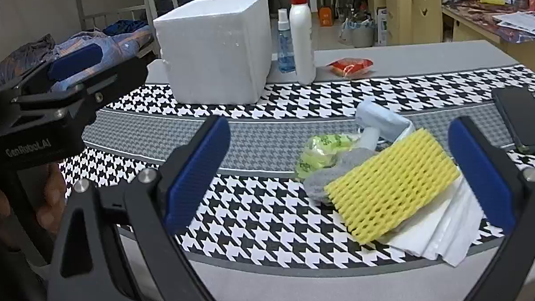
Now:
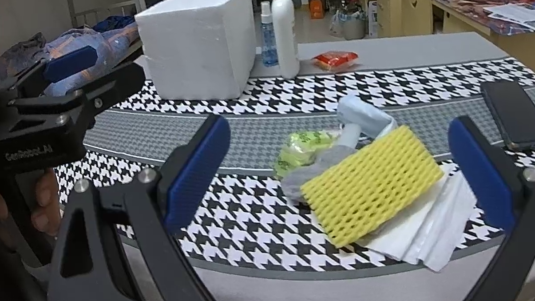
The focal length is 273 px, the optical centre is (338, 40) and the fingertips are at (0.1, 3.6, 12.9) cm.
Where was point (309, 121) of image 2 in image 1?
[327, 125]
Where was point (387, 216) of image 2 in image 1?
[408, 214]
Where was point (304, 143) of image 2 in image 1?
[325, 145]
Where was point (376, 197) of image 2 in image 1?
[397, 195]
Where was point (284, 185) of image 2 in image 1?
[307, 186]
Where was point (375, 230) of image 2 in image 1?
[396, 228]
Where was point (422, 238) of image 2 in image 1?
[439, 235]
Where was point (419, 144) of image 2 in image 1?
[437, 146]
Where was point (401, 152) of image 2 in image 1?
[420, 153]
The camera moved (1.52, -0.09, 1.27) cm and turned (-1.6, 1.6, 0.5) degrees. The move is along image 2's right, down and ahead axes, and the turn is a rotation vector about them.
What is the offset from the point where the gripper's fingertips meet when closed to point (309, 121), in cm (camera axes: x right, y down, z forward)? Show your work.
In image 1: (327, 125)
Lens distortion: too large to triangulate
Depth by eye: about 36.2 cm
Right of the camera: about -4.0 cm
Down from the camera: about 11.1 cm
From the fingertips = (right, down, depth) - fingertips = (-4.0, 11.1, 36.2) - (0.1, 3.6, 12.9) = (-4.1, 7.5, 23.3) cm
Between the fingers? no
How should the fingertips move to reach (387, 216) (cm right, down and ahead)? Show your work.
In image 1: (408, 214)
Lens distortion: too large to triangulate
Depth by eye: about 18.3 cm
Right of the camera: about 4.0 cm
Down from the camera: about 14.1 cm
From the fingertips = (right, down, depth) - fingertips = (4.0, 14.1, 18.3) - (0.1, 3.6, 12.9) = (3.9, 10.5, 5.4) cm
Between the fingers? no
